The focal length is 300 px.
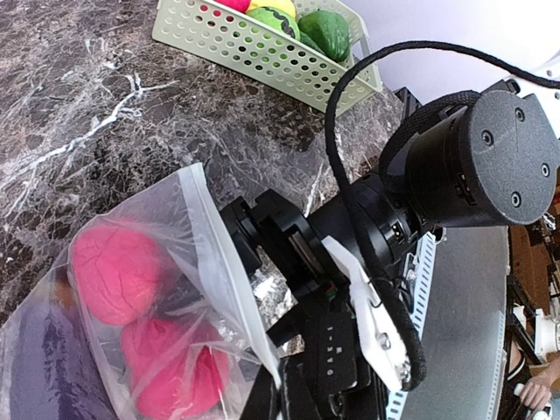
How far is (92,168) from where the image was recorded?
22.0cm

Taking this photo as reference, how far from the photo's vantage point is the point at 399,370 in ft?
0.309

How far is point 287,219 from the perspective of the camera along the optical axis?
139 millimetres

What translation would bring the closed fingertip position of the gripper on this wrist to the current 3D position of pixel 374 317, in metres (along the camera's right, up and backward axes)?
(0.035, 0.016, -0.008)

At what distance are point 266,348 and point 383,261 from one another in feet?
0.324

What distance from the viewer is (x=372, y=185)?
0.166 meters

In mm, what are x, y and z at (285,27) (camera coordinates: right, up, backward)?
(15, 207, -295)

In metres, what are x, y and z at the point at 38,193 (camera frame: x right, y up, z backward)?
(-0.187, 0.014, -0.189)

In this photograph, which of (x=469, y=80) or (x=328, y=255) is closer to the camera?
(x=328, y=255)

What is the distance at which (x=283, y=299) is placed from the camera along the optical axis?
27.3cm

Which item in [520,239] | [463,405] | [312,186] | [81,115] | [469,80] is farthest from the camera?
[520,239]

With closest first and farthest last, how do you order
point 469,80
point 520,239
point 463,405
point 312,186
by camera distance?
point 312,186 < point 463,405 < point 469,80 < point 520,239

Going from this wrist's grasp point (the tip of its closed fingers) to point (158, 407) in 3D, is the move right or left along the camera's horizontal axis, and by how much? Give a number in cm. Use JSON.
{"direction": "left", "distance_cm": 6.6}

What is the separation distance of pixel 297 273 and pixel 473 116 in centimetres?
11.3

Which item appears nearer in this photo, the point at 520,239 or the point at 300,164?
the point at 300,164

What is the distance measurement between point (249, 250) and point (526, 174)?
0.417 feet

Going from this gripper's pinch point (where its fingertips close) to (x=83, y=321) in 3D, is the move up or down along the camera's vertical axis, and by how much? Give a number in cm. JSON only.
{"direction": "down", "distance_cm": 2.1}

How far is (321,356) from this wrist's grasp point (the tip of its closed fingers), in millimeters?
15

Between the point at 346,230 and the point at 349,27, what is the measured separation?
0.420 metres

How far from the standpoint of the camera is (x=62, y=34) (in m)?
0.233

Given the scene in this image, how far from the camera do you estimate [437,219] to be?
0.434ft

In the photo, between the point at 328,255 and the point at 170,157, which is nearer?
the point at 328,255

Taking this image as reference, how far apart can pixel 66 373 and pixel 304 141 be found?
338 mm

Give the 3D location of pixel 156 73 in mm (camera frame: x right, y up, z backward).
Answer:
(-124, 146, -281)

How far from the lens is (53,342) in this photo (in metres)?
0.156

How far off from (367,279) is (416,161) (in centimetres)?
6.5

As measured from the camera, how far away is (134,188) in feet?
0.773
